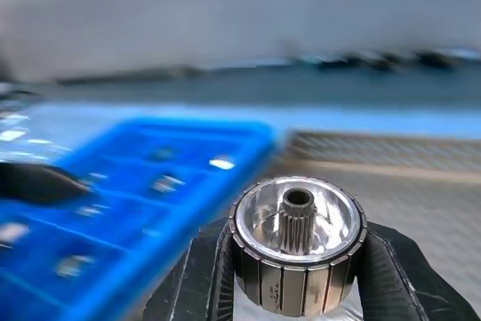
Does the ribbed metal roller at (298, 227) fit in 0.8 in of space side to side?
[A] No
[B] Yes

[A] No

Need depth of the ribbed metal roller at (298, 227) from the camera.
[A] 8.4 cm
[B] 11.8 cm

[A] 8.4 cm

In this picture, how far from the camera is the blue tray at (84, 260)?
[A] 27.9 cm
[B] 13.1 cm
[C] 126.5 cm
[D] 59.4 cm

[A] 27.9 cm

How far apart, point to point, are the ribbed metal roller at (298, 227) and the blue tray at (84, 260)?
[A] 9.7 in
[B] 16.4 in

[A] 9.7 in

